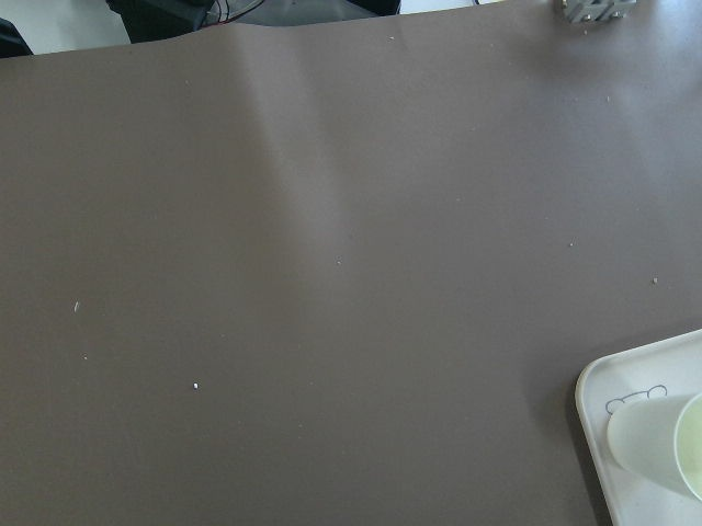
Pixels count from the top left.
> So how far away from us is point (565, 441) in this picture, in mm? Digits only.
401
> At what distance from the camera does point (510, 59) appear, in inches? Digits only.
18.5
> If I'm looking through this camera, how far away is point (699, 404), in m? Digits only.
0.373
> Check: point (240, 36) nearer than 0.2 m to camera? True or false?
false
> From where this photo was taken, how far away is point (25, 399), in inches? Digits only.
13.4
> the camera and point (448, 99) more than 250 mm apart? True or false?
true
